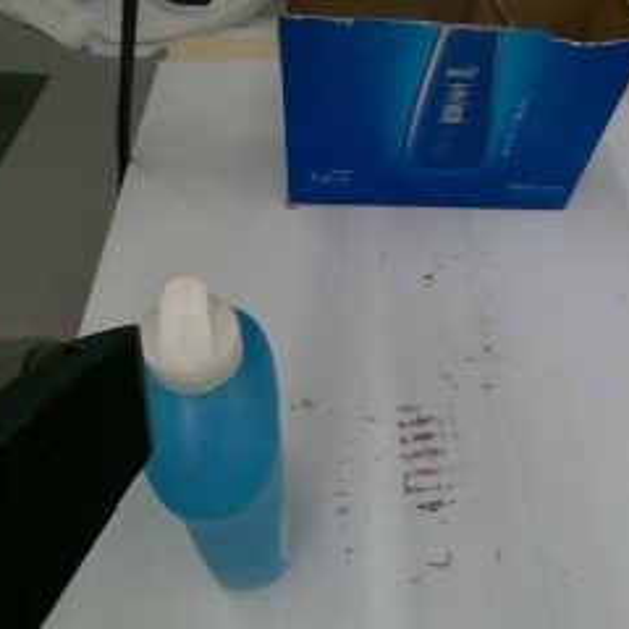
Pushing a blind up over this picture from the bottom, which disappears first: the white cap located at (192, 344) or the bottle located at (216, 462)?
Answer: the bottle
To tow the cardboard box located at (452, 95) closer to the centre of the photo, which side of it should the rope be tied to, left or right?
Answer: left
